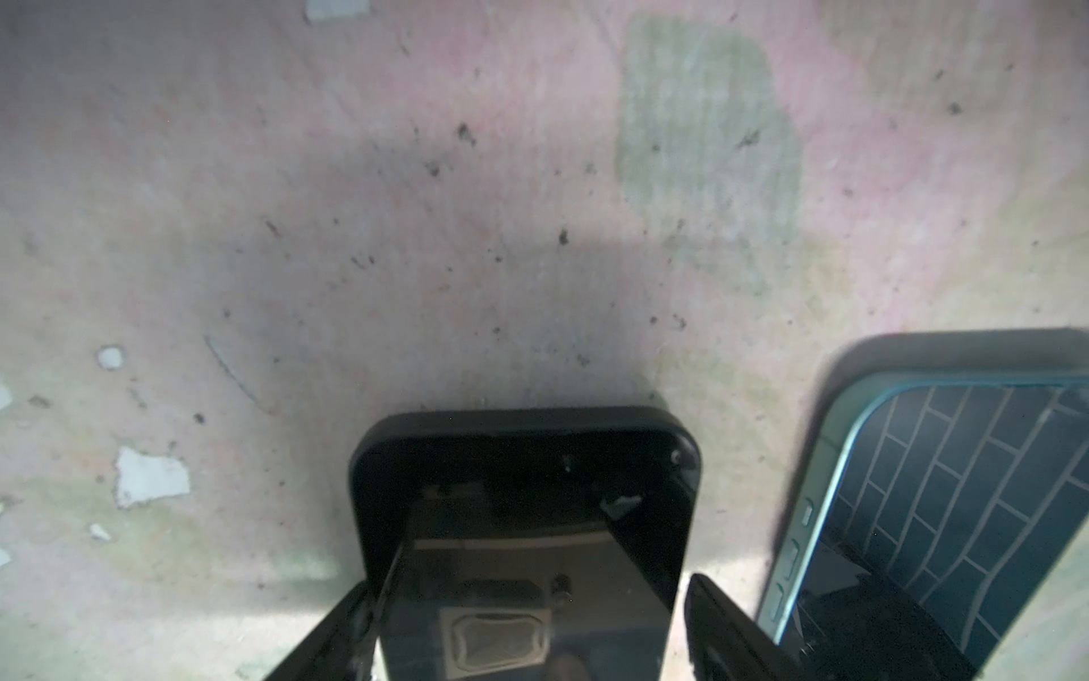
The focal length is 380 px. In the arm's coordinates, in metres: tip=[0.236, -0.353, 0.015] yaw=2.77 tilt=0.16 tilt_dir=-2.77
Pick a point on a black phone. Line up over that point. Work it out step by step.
Black phone: at (524, 518)
Where the gripper would land: (532, 581)
Gap right in the image ~ -0.002 m
Gap up in the image ~ 0.025 m
Image right, in the arm's axes = (cos(yaw), sin(yaw)) = (cos(2.77), sin(2.77)) = (-0.932, 0.363)
Image up, in the arm's axes = (-sin(yaw), cos(yaw)) = (-0.363, -0.932)
Move = gap right * image right + gap up * image up = -0.002 * (-0.932, 0.363) + 0.025 * (-0.363, -0.932) = (-0.007, -0.024) m
Target = tip + move = (0.236, -0.353) + (-0.007, -0.024) = (0.229, -0.377) m
Distance to move = sqrt((-0.007)**2 + (-0.024)**2) = 0.025 m
Lined up before the move (within 0.02 m)? 0.025 >= 0.02, so no
